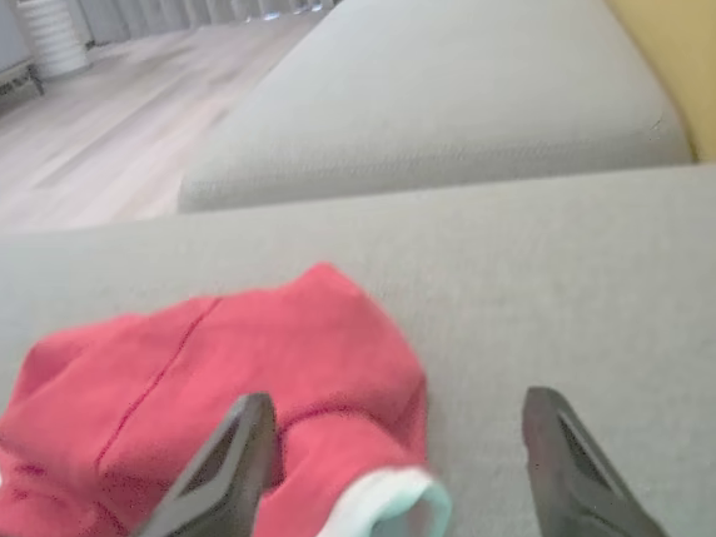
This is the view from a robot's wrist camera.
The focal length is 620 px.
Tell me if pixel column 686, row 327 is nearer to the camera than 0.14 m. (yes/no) no
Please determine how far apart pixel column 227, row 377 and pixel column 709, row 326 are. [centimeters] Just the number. 21.1
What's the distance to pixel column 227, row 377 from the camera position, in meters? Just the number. 0.184
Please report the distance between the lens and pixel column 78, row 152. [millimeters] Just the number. 2165
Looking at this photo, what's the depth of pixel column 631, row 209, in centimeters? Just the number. 37.3
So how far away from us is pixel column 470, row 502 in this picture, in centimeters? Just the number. 21.4
